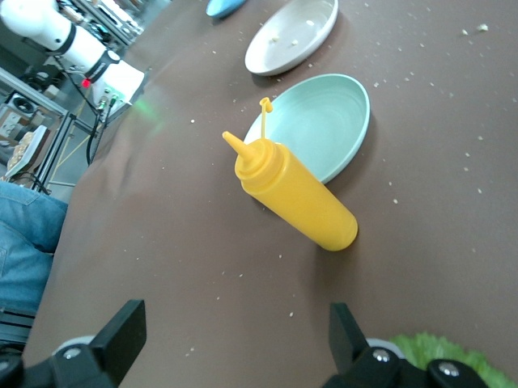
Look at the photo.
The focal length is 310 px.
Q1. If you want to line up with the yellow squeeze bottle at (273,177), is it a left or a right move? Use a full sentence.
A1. Aligning the TCP with the yellow squeeze bottle at (273,177) requires a shift to the right.

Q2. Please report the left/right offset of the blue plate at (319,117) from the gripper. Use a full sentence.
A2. The arm's lateral step to align the jaws with the blue plate at (319,117) is 9.5 cm to the right.

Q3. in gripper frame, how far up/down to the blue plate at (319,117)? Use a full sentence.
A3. The gripper's vertical error to the blue plate at (319,117), expressed in its own frame, is 13.6 cm up.

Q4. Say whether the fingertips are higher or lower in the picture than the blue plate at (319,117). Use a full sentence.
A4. In the picture, the fingertips appear lower than the blue plate at (319,117).

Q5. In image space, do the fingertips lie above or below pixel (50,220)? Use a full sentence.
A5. In the shot, the fingertips are below pixel (50,220).

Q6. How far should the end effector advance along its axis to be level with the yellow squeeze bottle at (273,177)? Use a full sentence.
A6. The gripper's remaining advance to be level with the yellow squeeze bottle at (273,177) is 7.5 cm.

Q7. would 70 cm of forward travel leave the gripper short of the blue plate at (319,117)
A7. No

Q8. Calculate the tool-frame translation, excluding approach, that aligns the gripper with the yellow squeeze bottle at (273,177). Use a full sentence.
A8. The sideways and vertical offset from the gripper's axis to the yellow squeeze bottle at (273,177) is 2.1 cm to the right and 6.5 cm up.

